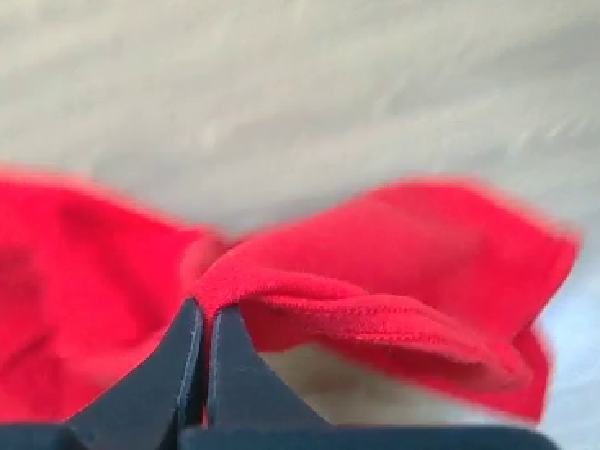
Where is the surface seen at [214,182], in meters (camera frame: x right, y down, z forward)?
(-0.066, -0.032, 0.487)

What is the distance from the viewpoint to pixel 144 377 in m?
0.10

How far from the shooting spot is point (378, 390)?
0.42 meters

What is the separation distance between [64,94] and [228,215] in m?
0.19

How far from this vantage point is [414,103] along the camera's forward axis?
0.48m

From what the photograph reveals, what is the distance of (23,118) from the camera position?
1.752ft

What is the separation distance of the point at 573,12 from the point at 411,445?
51.4cm

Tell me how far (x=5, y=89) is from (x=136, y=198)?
6.86 inches

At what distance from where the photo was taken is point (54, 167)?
0.51m

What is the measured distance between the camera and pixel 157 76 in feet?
1.72

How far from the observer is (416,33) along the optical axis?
19.59 inches

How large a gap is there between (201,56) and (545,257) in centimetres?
30.1

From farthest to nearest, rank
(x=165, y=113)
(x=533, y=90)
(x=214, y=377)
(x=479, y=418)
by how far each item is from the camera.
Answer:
(x=165, y=113) → (x=533, y=90) → (x=479, y=418) → (x=214, y=377)

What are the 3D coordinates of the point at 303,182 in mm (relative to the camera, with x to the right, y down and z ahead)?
(1, -31, 476)

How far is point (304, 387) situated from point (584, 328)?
0.18m

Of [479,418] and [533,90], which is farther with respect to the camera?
[533,90]

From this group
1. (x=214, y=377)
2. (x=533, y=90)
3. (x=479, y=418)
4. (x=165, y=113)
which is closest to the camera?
(x=214, y=377)

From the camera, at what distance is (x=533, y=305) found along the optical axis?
1.316ft

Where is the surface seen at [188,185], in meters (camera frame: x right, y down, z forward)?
(-0.086, -0.030, 0.490)

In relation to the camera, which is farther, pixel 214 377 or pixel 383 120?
pixel 383 120

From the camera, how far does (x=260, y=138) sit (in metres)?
0.49

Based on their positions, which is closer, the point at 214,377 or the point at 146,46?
the point at 214,377

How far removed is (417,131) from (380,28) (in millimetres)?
92
